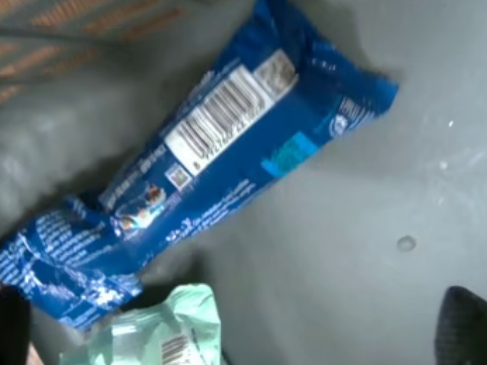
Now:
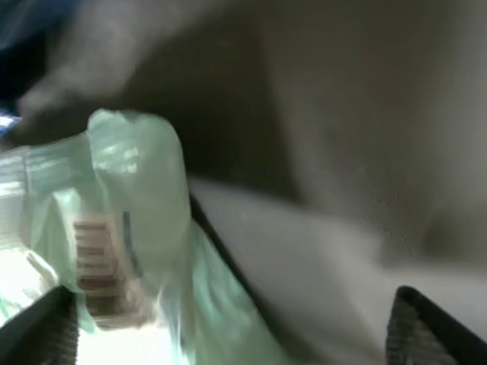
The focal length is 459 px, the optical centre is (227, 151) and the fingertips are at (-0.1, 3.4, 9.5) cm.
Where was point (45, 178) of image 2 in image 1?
[147, 323]
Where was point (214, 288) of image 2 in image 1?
out of view
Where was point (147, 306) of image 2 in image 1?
out of view
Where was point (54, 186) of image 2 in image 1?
[152, 325]
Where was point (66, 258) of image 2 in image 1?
[157, 361]
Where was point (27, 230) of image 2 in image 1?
[139, 343]
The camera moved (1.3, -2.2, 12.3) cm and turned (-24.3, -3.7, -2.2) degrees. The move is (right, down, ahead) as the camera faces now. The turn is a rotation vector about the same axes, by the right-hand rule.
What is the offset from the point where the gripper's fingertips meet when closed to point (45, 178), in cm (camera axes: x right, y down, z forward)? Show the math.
Match in image 1: (147, 323)
Lens distortion: small
Corrected for the turn = (147, 323) rotated by (24.3, 3.7, 2.2) degrees = (179, 118)
Shift in x = 179 - 45 = 134 px
Pixels from centre = 179 - 227 = -48 px
Depth = (focal length * move right - pixels from centre * move ahead) / shift = (459 * 1.3 - (-48) * 12.3) / 134 = (596.7 - (-590.4)) / 134 = 1187.1 / 134 = 8.9 cm
Right of the camera = (x - centre x) * depth / focal length = (45 - 227) * 8.9 / 459 = -3.5 cm
Down from the camera = (y - centre y) * depth / focal length = (178 - 151) * 8.9 / 459 = 0.5 cm
From the fingertips = (right, down, depth) - fingertips = (-3.5, 0.5, 8.9) - (-0.1, 3.4, 9.5) = (-3.4, -2.9, -0.6) cm
If I closed now, would that point be between the fingertips? no
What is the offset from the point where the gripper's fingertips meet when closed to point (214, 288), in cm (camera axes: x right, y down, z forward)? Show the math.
Match in image 1: out of view, so can't triangulate
Estimated depth ≈ 11.6 cm
Right of the camera = (x - centre x) * depth / focal length = (214 - 227) * 11.6 / 459 = -0.3 cm
Down from the camera = (y - centre y) * depth / focal length = (288 - 151) * 11.6 / 459 = 3.5 cm
From the fingertips = (right, down, depth) - fingertips = (-0.3, 3.5, 11.6) - (-0.1, 3.4, 9.5) = (-0.2, 0.1, 2.1) cm
If I closed now, would that point be between the fingertips? no
